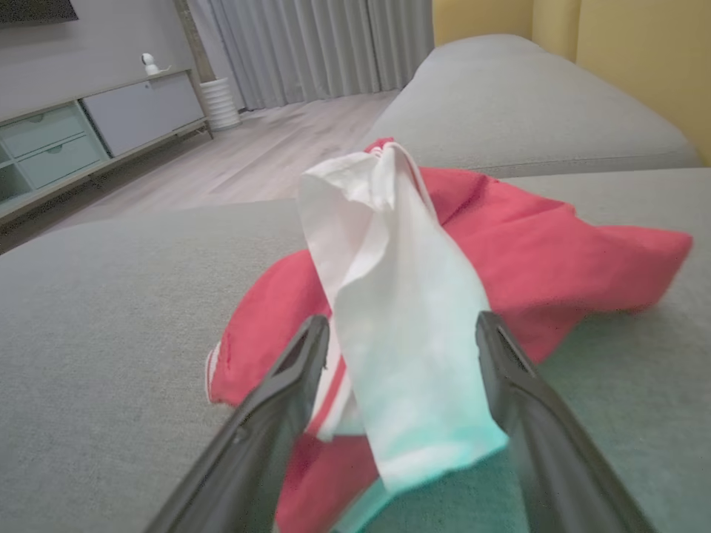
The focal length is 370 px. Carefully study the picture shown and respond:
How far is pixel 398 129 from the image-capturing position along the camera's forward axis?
67.8 centimetres

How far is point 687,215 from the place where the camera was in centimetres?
23.7

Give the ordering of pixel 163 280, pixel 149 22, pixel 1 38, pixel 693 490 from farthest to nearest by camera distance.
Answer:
pixel 149 22 → pixel 1 38 → pixel 163 280 → pixel 693 490

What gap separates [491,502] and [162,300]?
25.7 cm

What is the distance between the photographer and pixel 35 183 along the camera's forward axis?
6.062 feet

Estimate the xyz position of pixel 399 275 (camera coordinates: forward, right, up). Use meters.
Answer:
(0.135, 0.016, -0.003)

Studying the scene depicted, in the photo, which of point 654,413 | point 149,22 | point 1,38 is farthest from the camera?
point 149,22

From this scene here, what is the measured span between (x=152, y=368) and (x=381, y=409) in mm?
165

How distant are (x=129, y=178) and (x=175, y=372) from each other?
262.5 centimetres

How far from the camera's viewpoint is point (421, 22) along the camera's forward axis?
3.098 m

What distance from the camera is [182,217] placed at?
0.455 m

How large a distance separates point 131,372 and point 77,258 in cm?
24.8

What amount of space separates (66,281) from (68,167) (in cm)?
206.6

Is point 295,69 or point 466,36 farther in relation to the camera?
point 295,69

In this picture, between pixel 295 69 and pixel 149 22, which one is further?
pixel 295 69

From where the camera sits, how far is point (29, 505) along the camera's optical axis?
0.565 ft

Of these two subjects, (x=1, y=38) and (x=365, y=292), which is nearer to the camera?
(x=365, y=292)

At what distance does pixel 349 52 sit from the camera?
3.377m

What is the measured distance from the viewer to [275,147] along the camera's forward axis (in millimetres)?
2368

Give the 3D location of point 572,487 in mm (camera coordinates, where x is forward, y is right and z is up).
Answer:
(55, 36, -37)

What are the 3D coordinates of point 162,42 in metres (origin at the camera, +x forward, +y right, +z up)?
(2.971, -1.425, 1.662)

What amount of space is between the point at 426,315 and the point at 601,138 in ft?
1.701

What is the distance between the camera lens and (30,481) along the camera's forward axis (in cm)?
18.3
